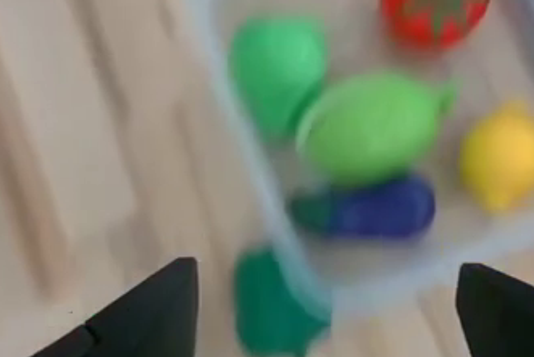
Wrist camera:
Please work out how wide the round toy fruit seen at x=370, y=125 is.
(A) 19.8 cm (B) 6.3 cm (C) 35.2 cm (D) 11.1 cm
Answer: (B)
